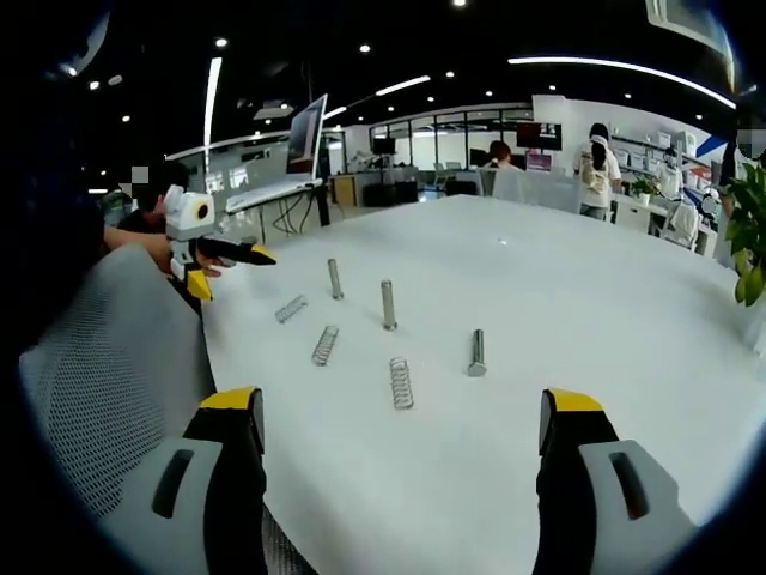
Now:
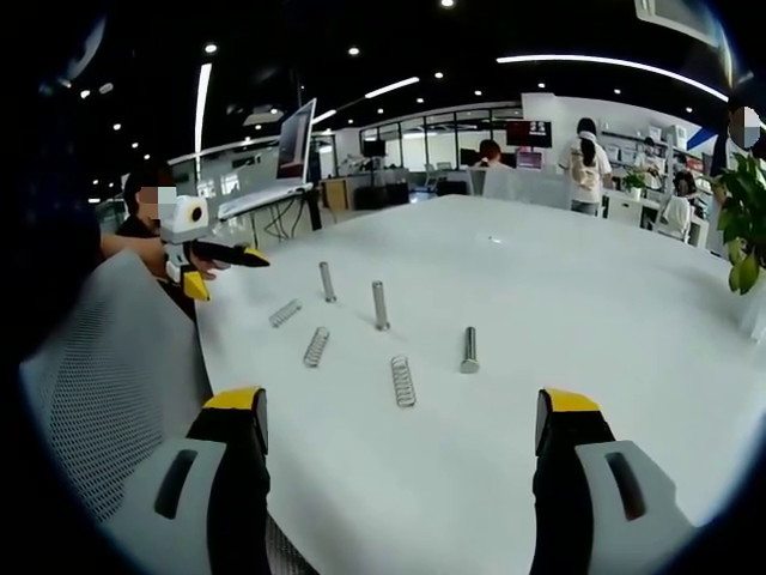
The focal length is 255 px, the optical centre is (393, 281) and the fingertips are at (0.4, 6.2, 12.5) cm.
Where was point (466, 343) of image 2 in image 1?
[474, 345]
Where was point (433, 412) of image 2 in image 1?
[437, 415]
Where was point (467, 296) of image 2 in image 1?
[475, 298]
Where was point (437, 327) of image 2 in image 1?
[444, 328]
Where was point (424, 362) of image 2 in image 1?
[430, 364]
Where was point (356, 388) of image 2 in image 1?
[363, 387]
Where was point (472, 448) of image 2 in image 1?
[478, 450]
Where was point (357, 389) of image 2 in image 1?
[364, 389]
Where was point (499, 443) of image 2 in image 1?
[505, 446]
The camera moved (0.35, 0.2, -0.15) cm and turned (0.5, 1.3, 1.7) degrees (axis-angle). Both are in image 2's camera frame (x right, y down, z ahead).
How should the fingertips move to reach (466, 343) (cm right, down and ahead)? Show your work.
Same point in image 1: (474, 345)
Lens distortion: small
With the camera's turn undone = (474, 345) rotated by (-0.5, -1.3, -1.7) degrees = (470, 345)
Disparity in x = 470 − 466 = 4 px, too small to triangulate
Depth ≈ 24.3 cm
Right of the camera ≈ 7.3 cm
Down from the camera ≈ 6.2 cm
Offset = (right, down, depth) − fingertips = (7.3, 6.2, 24.3) − (0.4, 6.2, 12.5) = (6.9, 0.0, 11.8) cm
Between the fingers? no
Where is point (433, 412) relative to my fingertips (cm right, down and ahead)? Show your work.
Same point in image 1: (437, 415)
Lens distortion: too large to triangulate
Depth ≈ 18.0 cm
Right of the camera ≈ 3.1 cm
Down from the camera ≈ 10.4 cm
Offset = (right, down, depth) − fingertips = (3.1, 10.4, 18.0) − (0.4, 6.2, 12.5) = (2.7, 4.2, 5.5) cm
Between the fingers? no
